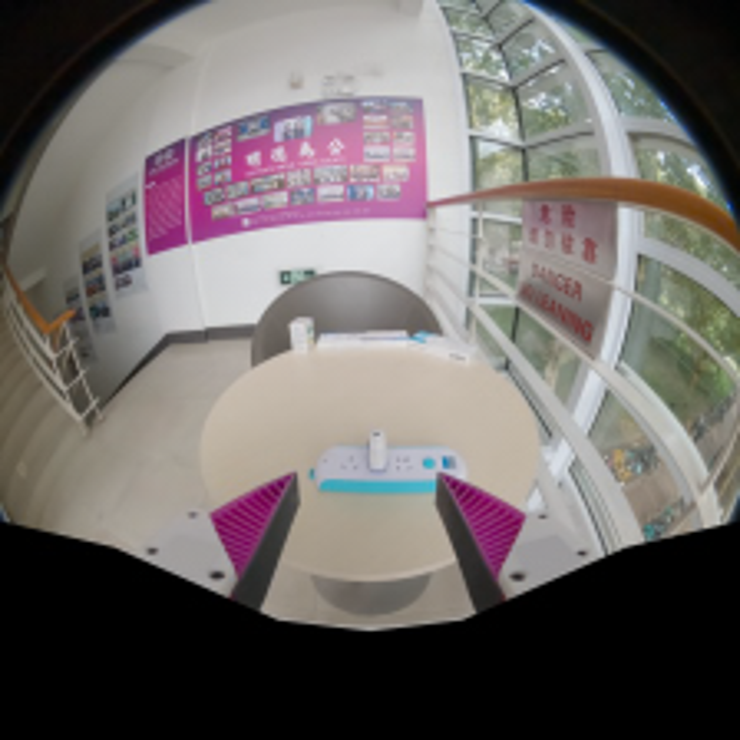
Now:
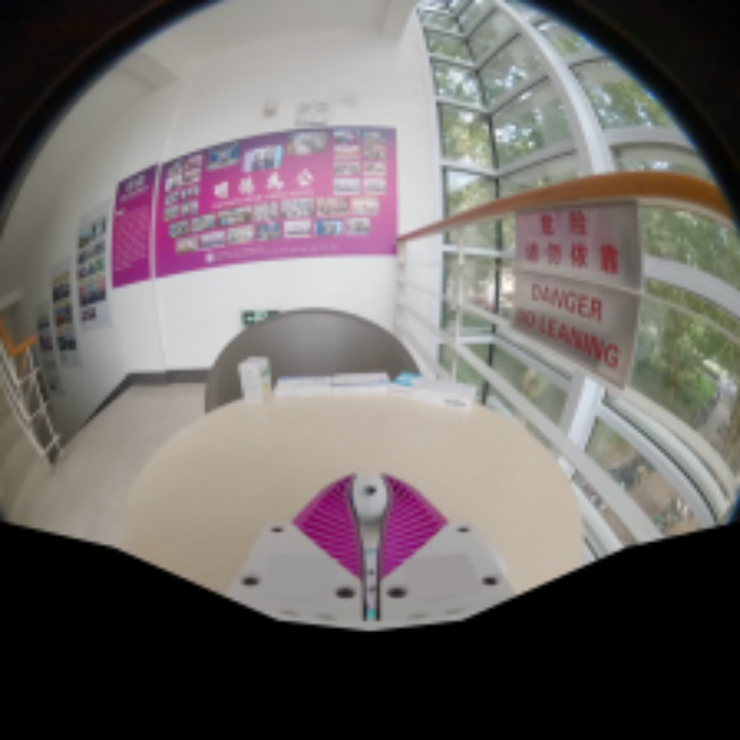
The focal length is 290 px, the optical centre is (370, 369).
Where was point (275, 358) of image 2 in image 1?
[317, 317]
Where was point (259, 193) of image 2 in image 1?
[292, 160]
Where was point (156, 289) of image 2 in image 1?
[193, 253]
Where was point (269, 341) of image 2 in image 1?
[309, 301]
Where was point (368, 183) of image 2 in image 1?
[397, 151]
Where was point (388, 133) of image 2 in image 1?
[414, 103]
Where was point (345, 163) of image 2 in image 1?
[374, 132]
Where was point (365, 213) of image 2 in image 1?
[395, 179]
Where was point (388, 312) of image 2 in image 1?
[418, 273]
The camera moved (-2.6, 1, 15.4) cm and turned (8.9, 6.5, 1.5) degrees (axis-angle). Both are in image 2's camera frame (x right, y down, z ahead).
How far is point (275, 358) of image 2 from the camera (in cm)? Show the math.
Match in image 1: (317, 317)
Lens distortion: small
With the camera's turn undone = (317, 317) rotated by (-8.9, -6.5, -1.5) degrees = (282, 364)
Disparity in x = 282 − 275 = 7 px, too small to triangulate
Depth ≈ 110.2 cm
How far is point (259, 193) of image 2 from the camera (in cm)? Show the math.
Match in image 1: (292, 160)
Lens distortion: too large to triangulate
Depth ≈ 188.3 cm
